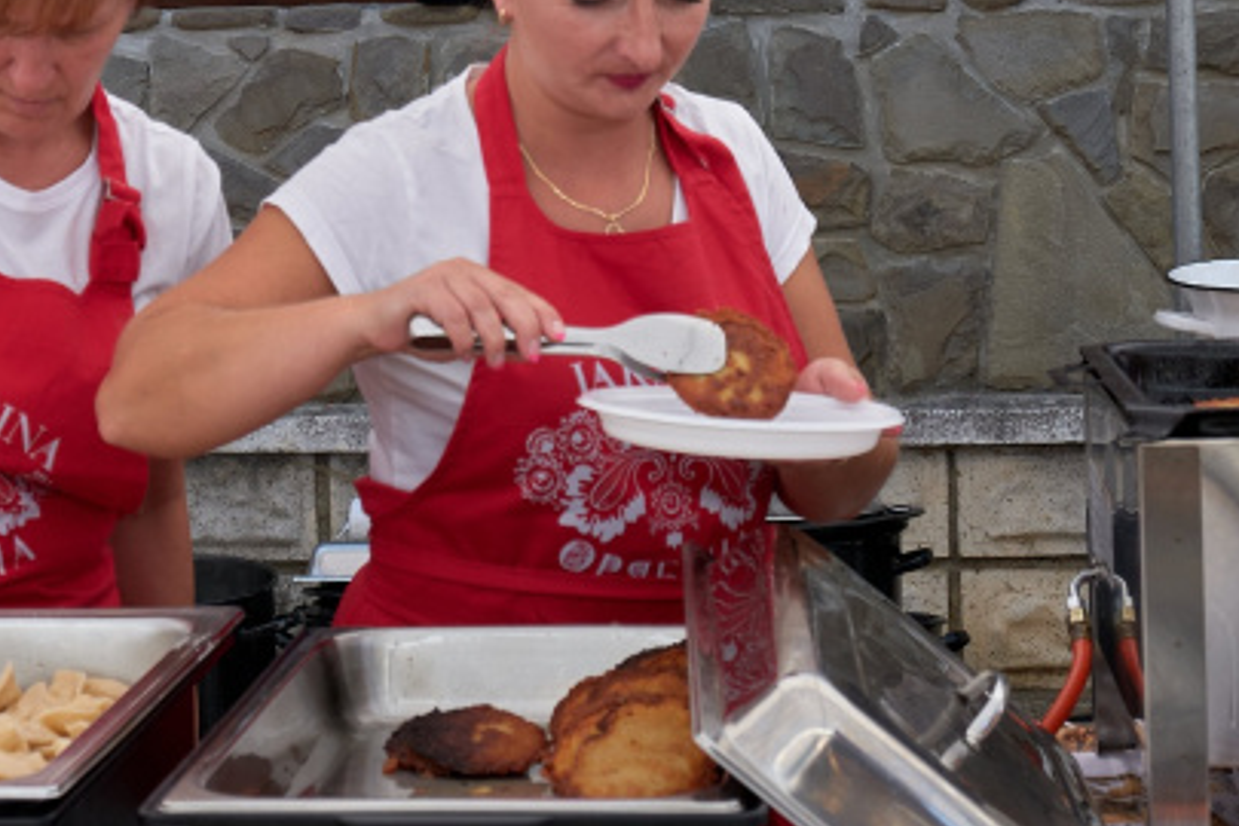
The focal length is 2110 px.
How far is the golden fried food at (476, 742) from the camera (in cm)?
163.3
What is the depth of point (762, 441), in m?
1.683
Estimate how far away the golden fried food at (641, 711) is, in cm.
153.9
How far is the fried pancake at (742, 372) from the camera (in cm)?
184.8
